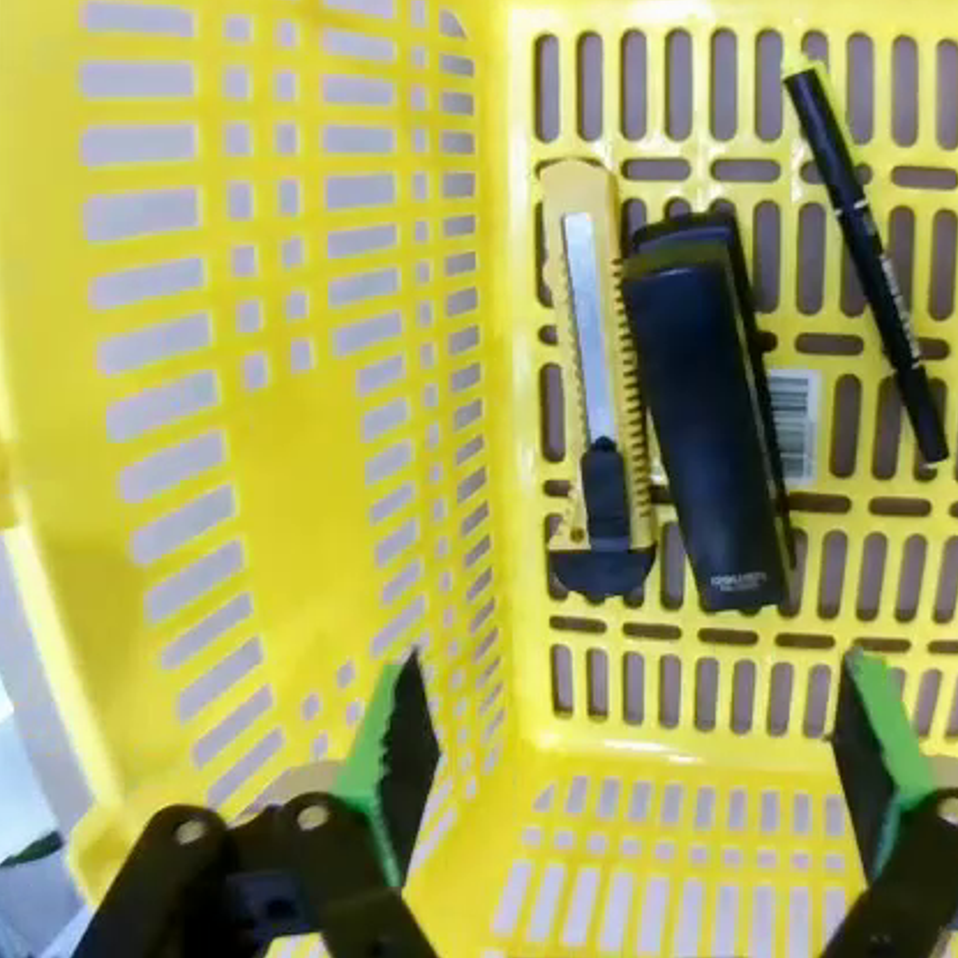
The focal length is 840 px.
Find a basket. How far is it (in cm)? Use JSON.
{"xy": [234, 338], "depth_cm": 17.4}
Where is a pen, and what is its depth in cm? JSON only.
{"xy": [866, 268], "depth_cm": 24.1}
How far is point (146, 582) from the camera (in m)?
0.153
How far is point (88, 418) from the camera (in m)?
0.137
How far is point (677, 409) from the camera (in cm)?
24.2
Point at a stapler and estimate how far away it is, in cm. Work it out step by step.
Position in the image: (702, 418)
Opposite edges: (672, 229), (747, 610)
Size in pixels = sqrt((747 - 672)^2 + (610 - 229)^2) = 388 px
Actual size ≈ 12.2 cm
Distance from the camera = focal length * actual size / size in pixels = 840 * 12.2 / 388 = 26.4 cm
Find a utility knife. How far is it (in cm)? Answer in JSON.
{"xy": [589, 393], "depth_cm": 27.6}
